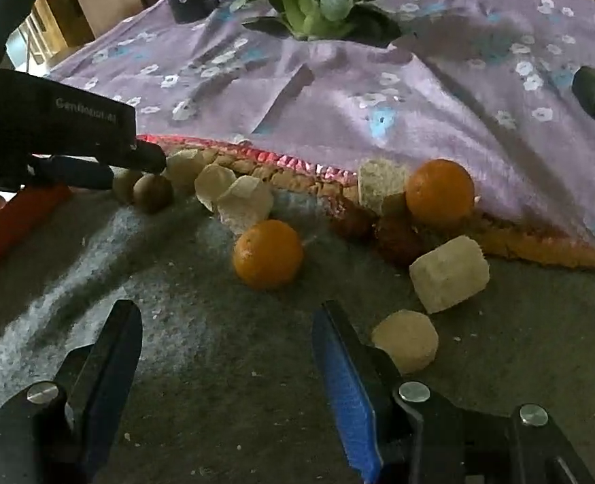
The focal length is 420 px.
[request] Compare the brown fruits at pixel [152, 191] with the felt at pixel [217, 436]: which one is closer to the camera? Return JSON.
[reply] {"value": "felt"}
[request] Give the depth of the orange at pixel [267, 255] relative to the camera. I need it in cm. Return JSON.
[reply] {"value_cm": 18.9}
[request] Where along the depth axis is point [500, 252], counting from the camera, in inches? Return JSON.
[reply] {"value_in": 7.6}
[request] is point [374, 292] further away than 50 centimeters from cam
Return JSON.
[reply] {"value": false}
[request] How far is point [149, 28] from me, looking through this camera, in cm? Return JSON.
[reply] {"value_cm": 51.5}
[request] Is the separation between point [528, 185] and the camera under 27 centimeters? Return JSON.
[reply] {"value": true}
